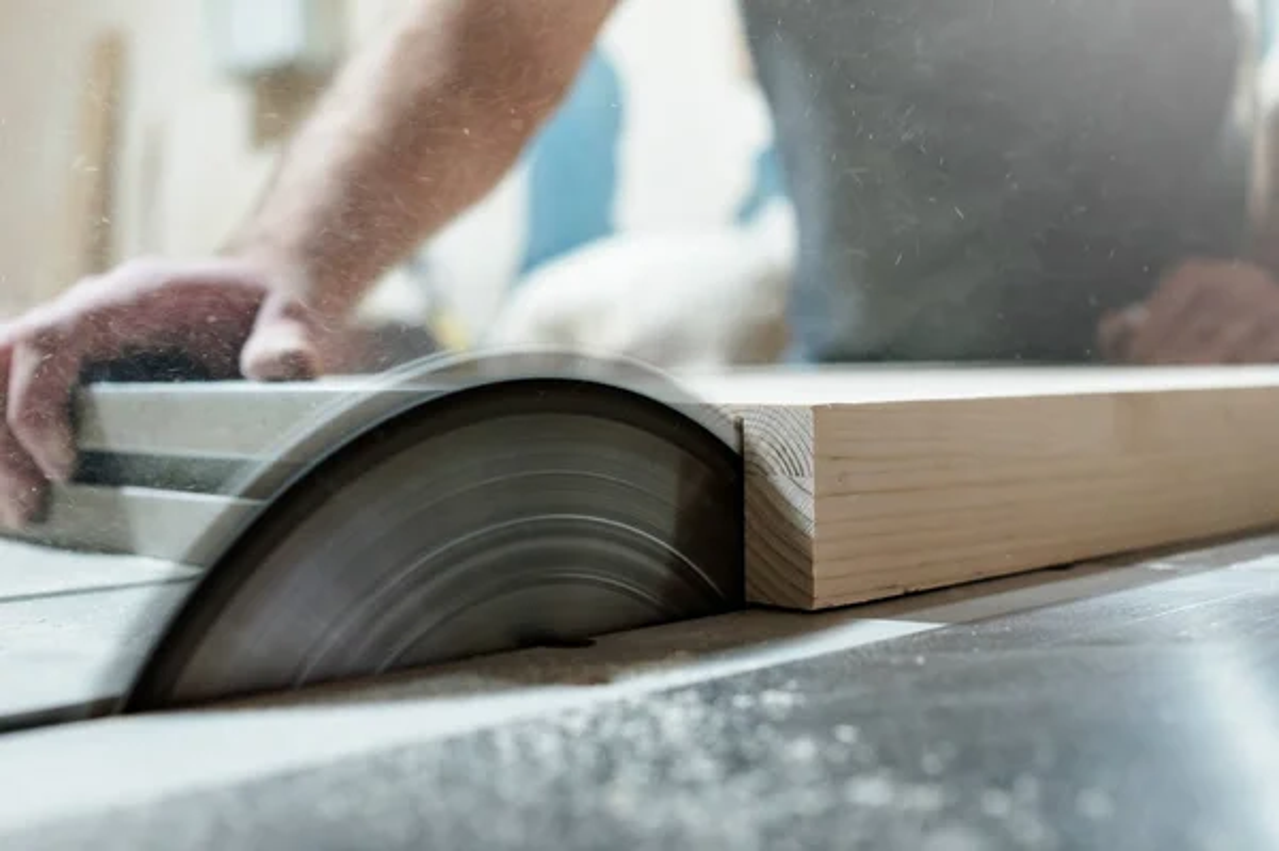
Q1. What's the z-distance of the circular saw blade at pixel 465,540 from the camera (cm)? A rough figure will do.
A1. About 78 cm.

